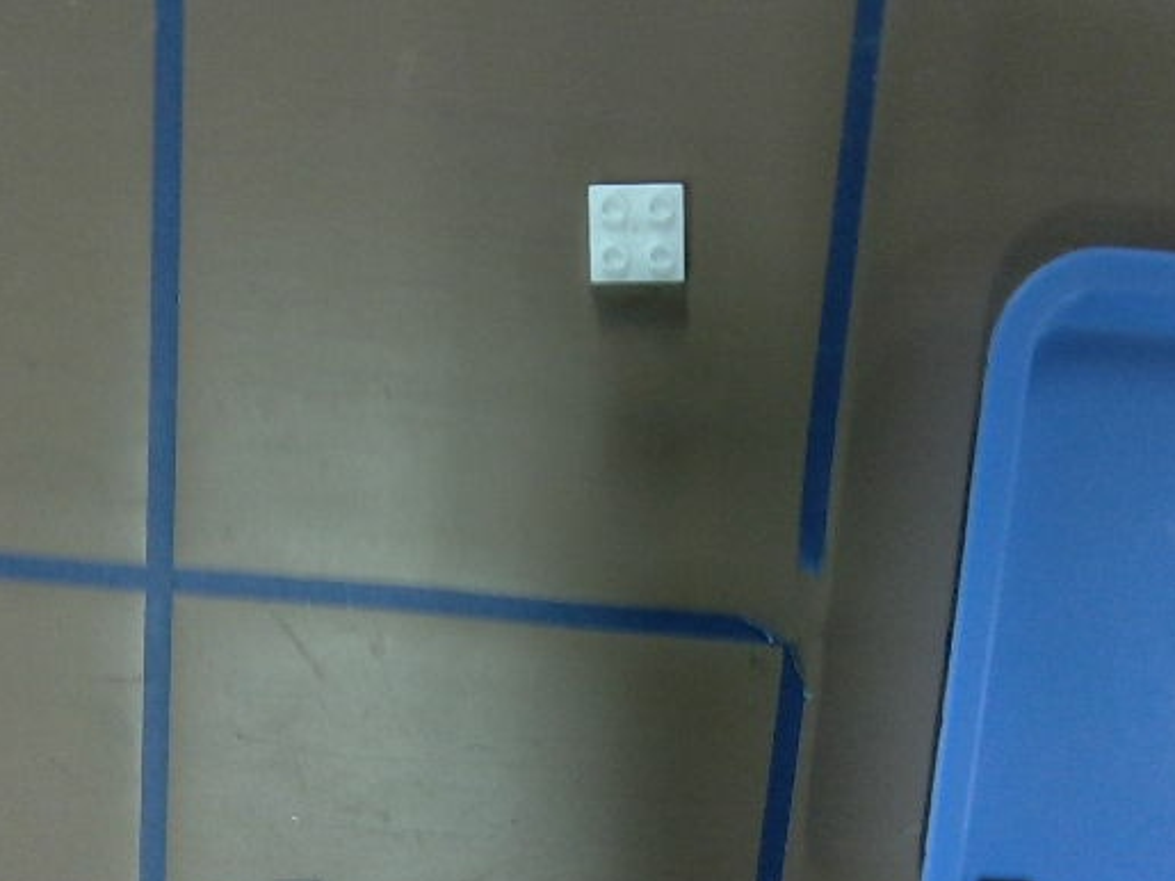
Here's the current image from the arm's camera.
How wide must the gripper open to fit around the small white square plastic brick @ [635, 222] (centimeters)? Close to 3 centimeters.
